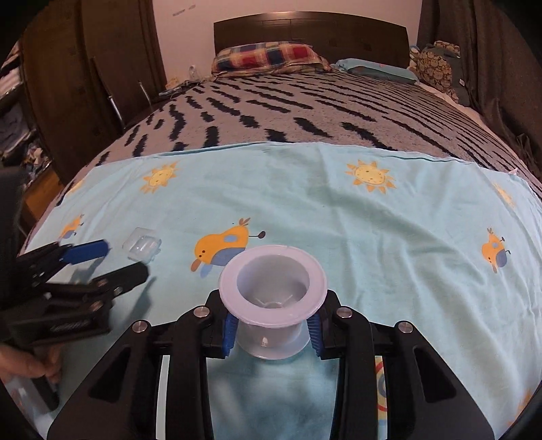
If you measured straight from the spot at pixel <119, 105> to the spot at pixel <249, 354> with a ruler, what would you get? -> About 57.7 inches.
What's the distance to the spot at pixel <249, 354> from the camera position? -> About 4.4 inches.
Can you tell how far the spot at pixel <143, 219> is from the camera? -> About 8.3 inches.
Would you say the spot at pixel <109, 240> or the spot at pixel <424, 312> is farther from the camera? -> The spot at pixel <109, 240>.
Give me the range from the camera to the spot at pixel <183, 238>. -> About 7.3 inches.
From where the camera stands, is the spot at pixel <138, 319> or the spot at pixel <119, 105> closer? -> The spot at pixel <138, 319>.
How far is the spot at pixel <109, 240> from the spot at pixel <424, 312>? -> About 12.3 inches.
